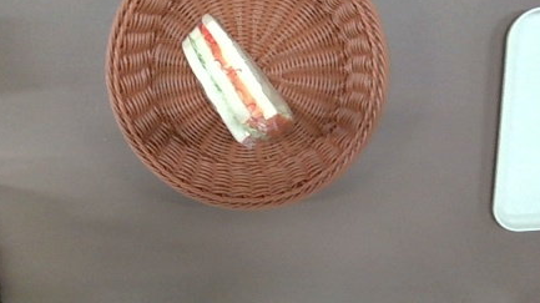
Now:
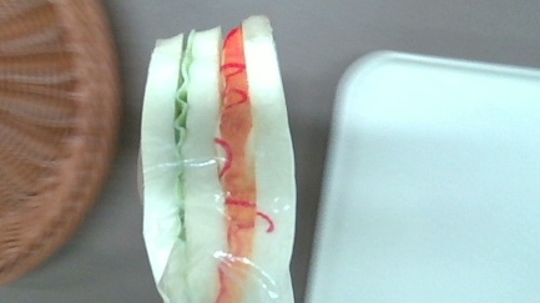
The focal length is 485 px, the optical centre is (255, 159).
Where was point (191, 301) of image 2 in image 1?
moved
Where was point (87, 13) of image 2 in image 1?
[373, 15]
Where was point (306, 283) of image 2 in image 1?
[492, 169]
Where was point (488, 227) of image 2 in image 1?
out of view
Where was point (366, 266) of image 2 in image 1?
[532, 151]
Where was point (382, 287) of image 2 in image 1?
out of view
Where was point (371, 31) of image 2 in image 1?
out of view
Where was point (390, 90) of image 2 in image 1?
out of view
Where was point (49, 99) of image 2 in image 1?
[328, 73]
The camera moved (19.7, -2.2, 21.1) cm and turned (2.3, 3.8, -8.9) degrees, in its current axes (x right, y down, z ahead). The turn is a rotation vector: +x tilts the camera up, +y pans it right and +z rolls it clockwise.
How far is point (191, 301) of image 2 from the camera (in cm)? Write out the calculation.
Same point in image 1: it moved, so can't triangulate
Estimated depth: about 13.6 cm
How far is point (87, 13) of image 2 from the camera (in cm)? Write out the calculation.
Same point in image 1: (373, 15)
Lens distortion: small
Without the rotation = (373, 15) rotated by (-2.3, -3.8, 8.9) degrees = (357, 55)
Parallax in x = 357 - 87 = 270 px
Pixels from centre = 357 - 255 = 102 px
Depth = (focal length * move right - pixels from centre * move ahead) / parallax = (485 * 19.7 - 102 * 21.1) / 270 = (9554.5 - 2152.2) / 270 = 7402.3 / 270 = 27.4 cm
